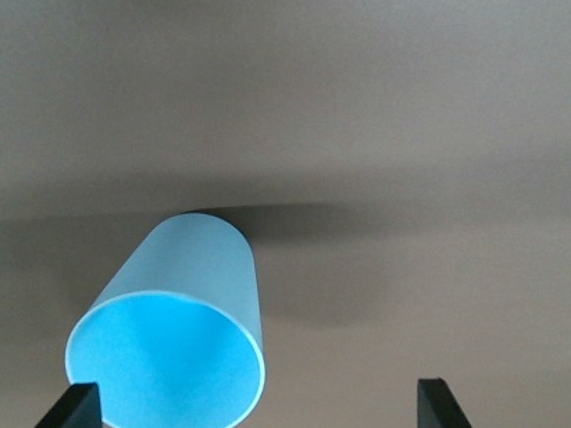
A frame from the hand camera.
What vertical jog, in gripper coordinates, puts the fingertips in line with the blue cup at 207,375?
36 millimeters down
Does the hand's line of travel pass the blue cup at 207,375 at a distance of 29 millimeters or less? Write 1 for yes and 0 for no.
0
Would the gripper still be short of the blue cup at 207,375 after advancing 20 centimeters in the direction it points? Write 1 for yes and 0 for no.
0
